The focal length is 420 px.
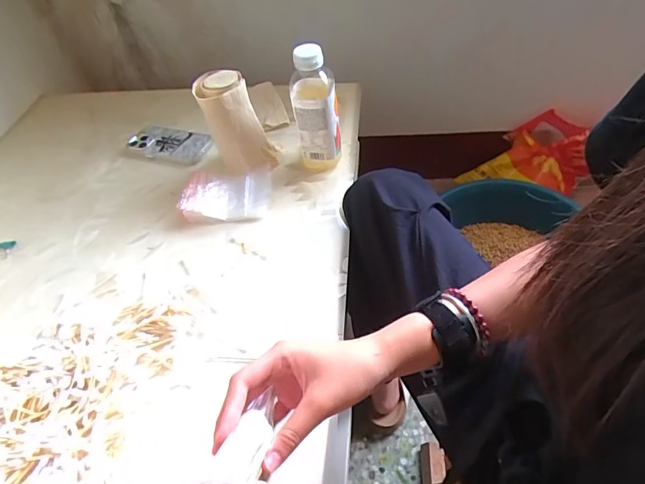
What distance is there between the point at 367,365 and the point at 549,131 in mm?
914

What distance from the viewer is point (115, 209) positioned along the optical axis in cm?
65.1

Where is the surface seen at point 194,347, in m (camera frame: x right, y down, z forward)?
(-0.148, 0.123, 0.496)

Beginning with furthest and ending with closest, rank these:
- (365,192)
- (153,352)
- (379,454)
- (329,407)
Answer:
(379,454) → (365,192) → (153,352) → (329,407)

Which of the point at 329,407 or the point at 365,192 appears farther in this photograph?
the point at 365,192

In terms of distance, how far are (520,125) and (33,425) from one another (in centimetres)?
103.0

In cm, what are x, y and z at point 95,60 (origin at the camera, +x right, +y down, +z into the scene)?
(-50.7, -40.5, 96.6)

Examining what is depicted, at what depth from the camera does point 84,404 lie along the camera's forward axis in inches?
17.67

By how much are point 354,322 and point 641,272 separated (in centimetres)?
36.2

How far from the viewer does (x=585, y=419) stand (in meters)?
0.210

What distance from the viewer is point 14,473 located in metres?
0.397

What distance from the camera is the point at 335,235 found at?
0.569 metres

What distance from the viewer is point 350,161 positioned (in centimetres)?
65.8

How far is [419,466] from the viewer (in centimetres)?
74.3

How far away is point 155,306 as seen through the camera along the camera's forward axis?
0.517m

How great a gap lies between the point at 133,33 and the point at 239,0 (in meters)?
0.328

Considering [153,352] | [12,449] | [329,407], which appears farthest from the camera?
[153,352]

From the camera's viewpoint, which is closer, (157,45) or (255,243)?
(255,243)

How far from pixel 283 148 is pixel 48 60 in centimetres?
65.6

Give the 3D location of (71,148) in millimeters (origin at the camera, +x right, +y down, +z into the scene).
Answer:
(-440, -164, 761)

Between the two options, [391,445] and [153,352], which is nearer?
[153,352]

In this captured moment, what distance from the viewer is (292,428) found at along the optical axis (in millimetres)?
283

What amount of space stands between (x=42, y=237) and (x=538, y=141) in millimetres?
986
